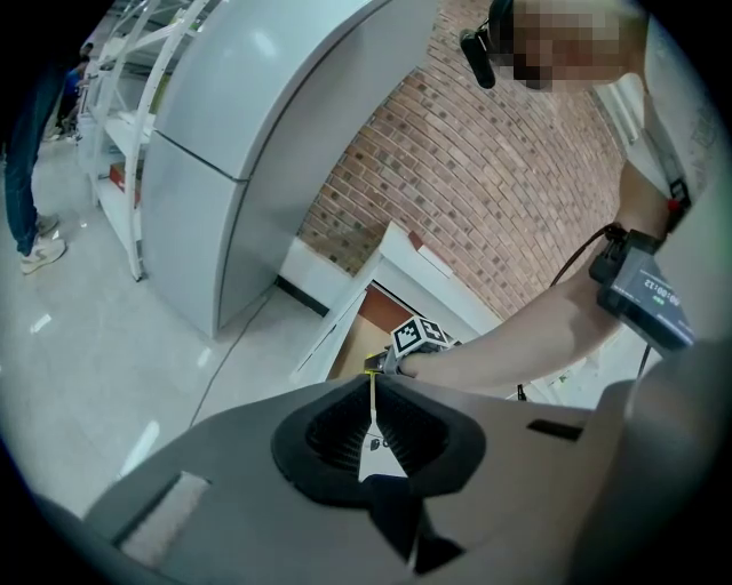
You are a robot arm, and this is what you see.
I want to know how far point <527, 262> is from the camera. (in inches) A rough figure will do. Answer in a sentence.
Looking through the camera, point <527, 262> is about 33 inches away.
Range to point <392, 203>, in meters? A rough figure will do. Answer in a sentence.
Point <392, 203> lies at roughly 0.82 meters from the camera.
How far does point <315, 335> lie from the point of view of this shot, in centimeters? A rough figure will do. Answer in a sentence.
Point <315, 335> is at a depth of 100 centimeters.
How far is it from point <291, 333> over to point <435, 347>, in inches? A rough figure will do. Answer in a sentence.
From point <291, 333> to point <435, 347> it is 33 inches.
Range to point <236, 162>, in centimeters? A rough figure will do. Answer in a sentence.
Seen from the camera, point <236, 162> lies at a depth of 26 centimeters.
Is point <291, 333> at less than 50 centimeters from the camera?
no
